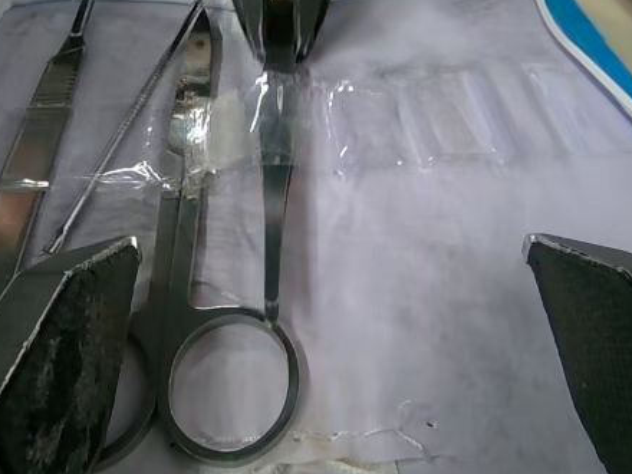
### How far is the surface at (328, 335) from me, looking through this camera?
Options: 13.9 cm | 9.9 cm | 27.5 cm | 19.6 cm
9.9 cm

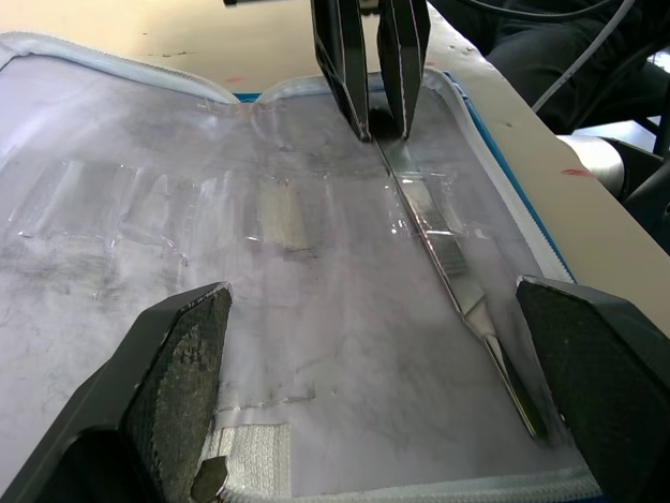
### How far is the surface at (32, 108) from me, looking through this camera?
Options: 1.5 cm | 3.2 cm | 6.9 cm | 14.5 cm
14.5 cm

